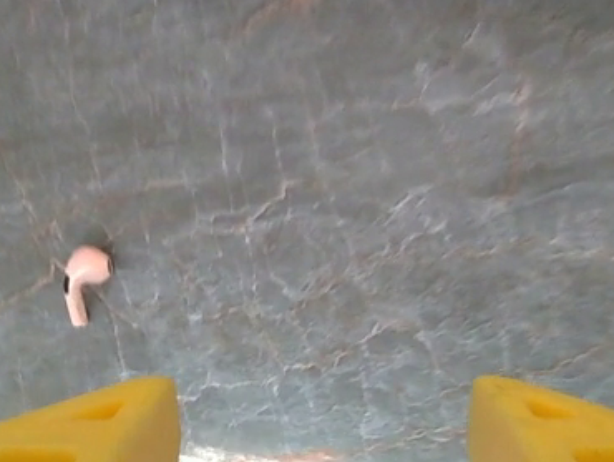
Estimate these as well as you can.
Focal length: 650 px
### How far is the spot at <199, 172> from where the picture was taken? (Unit: inches)
9.7

### Find out if the pink earbud @ <82, 276> is farther than 24 inches from the camera
No

### What's the camera's distance to the spot at <475, 316>? (Unit: inches)
8.6

### Distance of the spot at <435, 39> from camera < 10 inches?
Yes

### From the camera, how far is the spot at <530, 201>? (Unit: inches)
8.2

### How far does the camera sit from the spot at <438, 280>? (Unit: inches)
8.7

